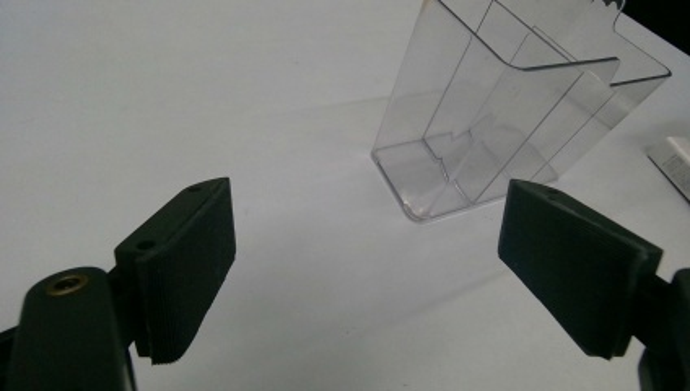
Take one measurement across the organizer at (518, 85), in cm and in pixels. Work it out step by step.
Physical size ~ 14.4 cm
Opposite edges: (381, 126), (632, 44)
Size in the image = sqrt((632 - 381)**2 + (126 - 44)**2) = 264 px
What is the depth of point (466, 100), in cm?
14.5
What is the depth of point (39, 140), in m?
0.189
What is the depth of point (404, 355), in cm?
15.8
